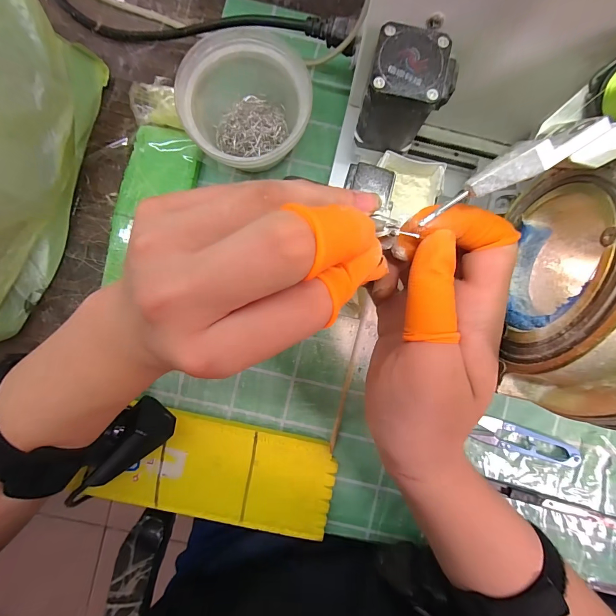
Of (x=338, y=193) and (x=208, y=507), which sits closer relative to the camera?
(x=338, y=193)

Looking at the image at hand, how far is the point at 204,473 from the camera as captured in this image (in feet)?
0.874

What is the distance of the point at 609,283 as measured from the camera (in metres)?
0.105

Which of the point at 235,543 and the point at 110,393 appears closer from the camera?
the point at 110,393

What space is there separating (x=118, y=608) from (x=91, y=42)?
541 millimetres

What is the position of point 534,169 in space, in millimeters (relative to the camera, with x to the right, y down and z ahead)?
(83, -51, 116)

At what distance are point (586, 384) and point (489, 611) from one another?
6.85 inches

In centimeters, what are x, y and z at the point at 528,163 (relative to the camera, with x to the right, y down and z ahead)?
(8.1, -5.3, 11.6)

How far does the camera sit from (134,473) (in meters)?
0.265

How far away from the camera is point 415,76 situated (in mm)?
178

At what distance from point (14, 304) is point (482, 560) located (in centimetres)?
38.7

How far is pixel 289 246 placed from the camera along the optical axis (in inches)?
3.47

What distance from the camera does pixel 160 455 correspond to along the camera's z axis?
26.5 centimetres

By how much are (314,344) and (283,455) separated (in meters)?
0.097

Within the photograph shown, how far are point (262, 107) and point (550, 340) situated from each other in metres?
0.279

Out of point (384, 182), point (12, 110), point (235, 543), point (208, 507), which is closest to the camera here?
point (384, 182)

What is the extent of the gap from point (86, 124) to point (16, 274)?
138mm

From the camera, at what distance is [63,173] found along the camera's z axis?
0.256 metres

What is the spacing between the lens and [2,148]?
21.2cm

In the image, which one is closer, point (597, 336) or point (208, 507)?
point (597, 336)

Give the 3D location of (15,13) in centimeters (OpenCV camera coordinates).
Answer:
(-18.8, -18.9, 20.3)

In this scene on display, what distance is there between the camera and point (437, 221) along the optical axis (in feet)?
0.458

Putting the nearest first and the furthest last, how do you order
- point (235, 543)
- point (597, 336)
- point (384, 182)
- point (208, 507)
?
point (597, 336) → point (384, 182) → point (208, 507) → point (235, 543)
